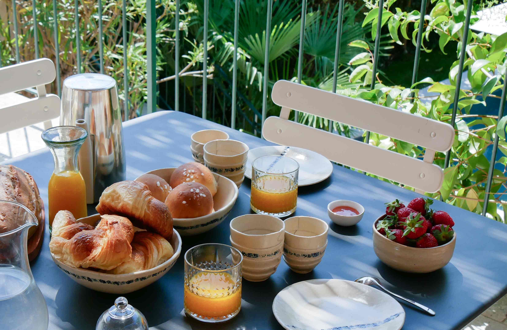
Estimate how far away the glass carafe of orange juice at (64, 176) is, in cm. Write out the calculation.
Edge pixels: (68, 126), (76, 219)
Physical span ≈ 15.0 cm
Apparent span = √((76 - 68)² + (219 - 126)²) = 93 px
Focal length ≈ 1070 px
Depth = focal length × physical span / apparent span = 1070 × 15.0 / 93 = 172.6 cm
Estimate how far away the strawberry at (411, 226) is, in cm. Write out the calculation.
Edge pixels: (403, 235), (424, 217)
Physical span ≈ 4.3 cm
Apparent span = √((424 - 403)² + (235 - 217)²) = 28 px
Depth = focal length × physical span / apparent span = 1070 × 4.3 / 28 = 164.3 cm
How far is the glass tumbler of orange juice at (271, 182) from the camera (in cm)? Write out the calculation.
Edge pixels: (274, 155), (274, 216)
Physical span ≈ 10.6 cm
Apparent span = 216 - 155 = 61 px
Depth = focal length × physical span / apparent span = 1070 × 10.6 / 61 = 185.9 cm
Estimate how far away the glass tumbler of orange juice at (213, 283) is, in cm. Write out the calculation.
Edge pixels: (213, 243), (213, 322)
Physical span ≈ 11.5 cm
Apparent span = 322 - 243 = 79 px
Depth = focal length × physical span / apparent span = 1070 × 11.5 / 79 = 155.8 cm
